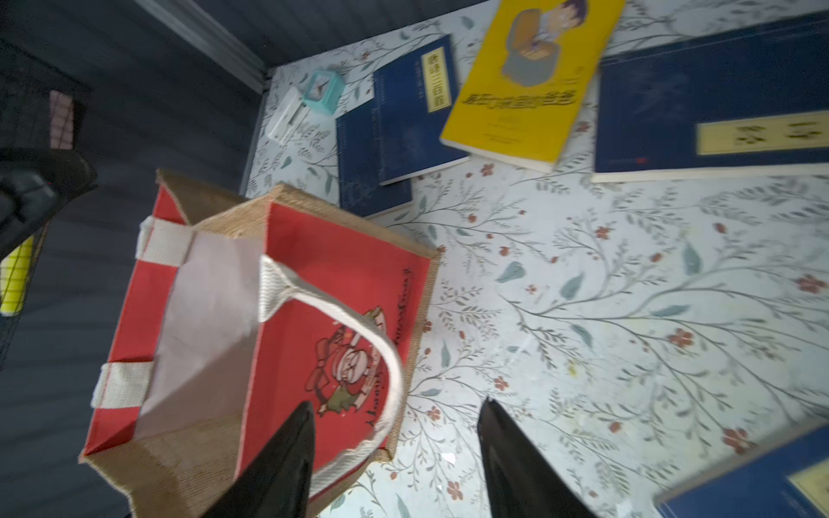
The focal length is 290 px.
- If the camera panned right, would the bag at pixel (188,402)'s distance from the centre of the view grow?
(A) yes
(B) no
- A
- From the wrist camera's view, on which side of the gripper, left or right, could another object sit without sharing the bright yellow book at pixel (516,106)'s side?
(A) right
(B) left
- B
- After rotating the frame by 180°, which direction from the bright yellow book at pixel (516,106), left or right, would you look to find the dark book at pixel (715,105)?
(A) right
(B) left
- B
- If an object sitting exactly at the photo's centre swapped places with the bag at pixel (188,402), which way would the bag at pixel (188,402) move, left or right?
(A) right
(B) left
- A
